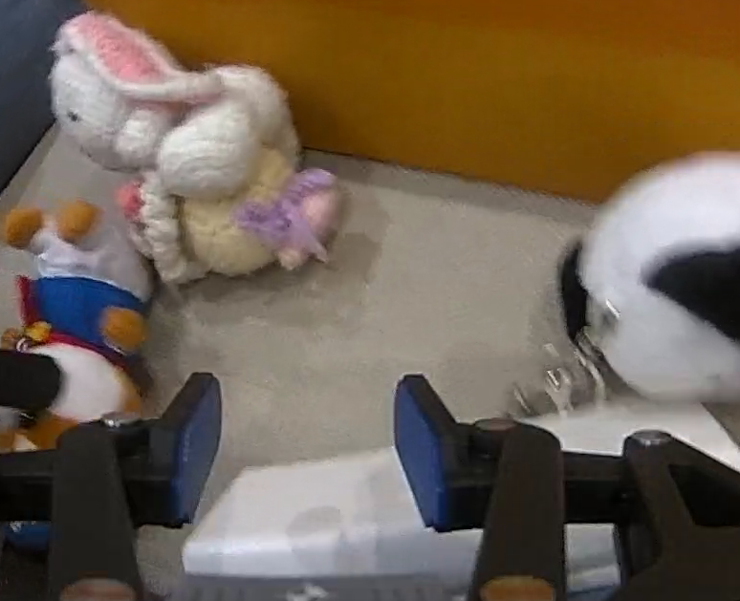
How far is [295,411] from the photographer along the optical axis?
252 mm

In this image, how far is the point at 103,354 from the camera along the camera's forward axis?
0.792 ft

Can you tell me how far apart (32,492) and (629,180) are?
228 millimetres

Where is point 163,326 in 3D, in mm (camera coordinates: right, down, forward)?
(-83, 11, 281)

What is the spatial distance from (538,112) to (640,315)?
0.292ft

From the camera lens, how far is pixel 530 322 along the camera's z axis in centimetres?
25.4

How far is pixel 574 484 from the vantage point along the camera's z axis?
87 millimetres

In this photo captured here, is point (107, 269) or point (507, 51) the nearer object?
point (507, 51)

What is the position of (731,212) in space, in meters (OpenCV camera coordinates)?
(0.094, -0.020, 0.168)

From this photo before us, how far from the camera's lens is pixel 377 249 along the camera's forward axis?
28.2cm

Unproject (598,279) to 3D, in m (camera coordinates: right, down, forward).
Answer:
(0.065, -0.005, 0.198)

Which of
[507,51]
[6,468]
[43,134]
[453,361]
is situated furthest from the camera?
[43,134]

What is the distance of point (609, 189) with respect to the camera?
25.8cm

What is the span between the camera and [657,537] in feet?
0.227

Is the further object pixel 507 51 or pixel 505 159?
pixel 505 159

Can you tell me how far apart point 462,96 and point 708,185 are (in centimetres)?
9.9

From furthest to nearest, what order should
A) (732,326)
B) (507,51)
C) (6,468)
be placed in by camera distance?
1. (507,51)
2. (732,326)
3. (6,468)

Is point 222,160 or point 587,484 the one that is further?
point 222,160

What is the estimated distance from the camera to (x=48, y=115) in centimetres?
36.6

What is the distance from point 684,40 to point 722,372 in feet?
0.315

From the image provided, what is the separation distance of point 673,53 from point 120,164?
0.190 meters

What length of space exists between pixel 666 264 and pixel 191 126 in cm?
15.6

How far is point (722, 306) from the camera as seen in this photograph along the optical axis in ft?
0.537
